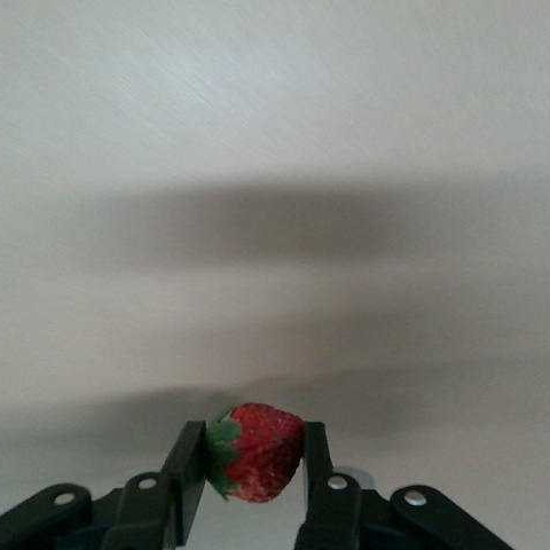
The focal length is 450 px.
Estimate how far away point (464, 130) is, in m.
0.154
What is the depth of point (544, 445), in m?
0.191
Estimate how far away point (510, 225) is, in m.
0.164
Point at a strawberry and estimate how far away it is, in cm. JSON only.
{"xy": [256, 438], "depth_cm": 14.7}
